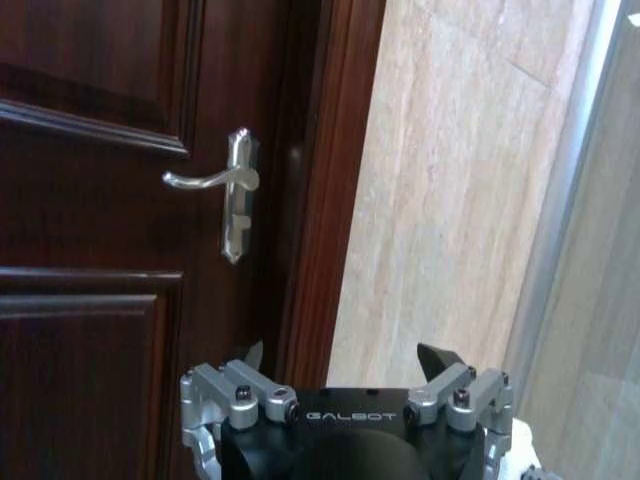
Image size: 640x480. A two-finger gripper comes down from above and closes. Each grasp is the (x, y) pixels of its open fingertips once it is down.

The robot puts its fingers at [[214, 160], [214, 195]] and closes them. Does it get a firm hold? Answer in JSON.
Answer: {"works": true}

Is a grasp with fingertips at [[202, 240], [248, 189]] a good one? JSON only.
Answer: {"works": false, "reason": "finger_hits_object"}

